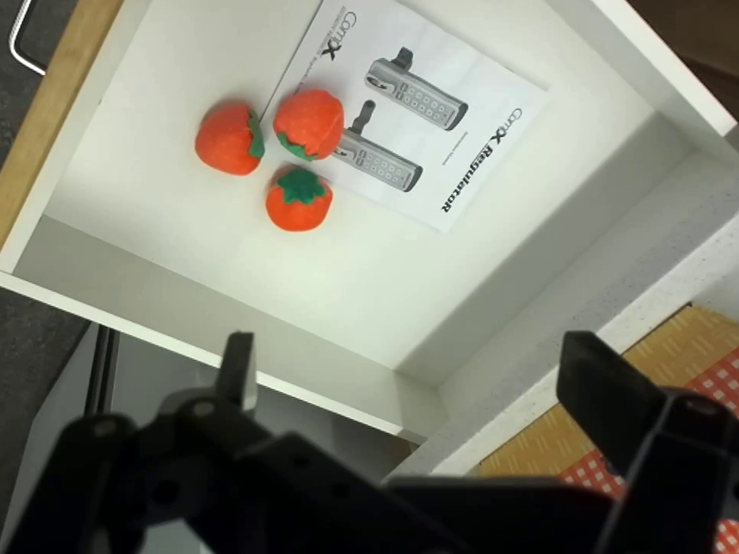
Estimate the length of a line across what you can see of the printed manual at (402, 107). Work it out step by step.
Physical size: about 14.7 cm
Endpoints: (357, 194), (444, 30)
Size in the image = sqrt((444 - 357)^2 + (194 - 30)^2) = 186 px
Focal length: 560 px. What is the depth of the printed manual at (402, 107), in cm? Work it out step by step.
Depth = focal length * physical size / size in the image = 560 * 14.7 / 186 = 44.3 cm
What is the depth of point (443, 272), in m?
0.571
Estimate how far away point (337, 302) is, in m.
0.577
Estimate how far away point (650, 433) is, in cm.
9.9
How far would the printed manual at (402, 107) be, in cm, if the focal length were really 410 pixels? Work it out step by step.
Depth = focal length * physical size / size in the image = 410 * 14.7 / 186 = 32.4 cm
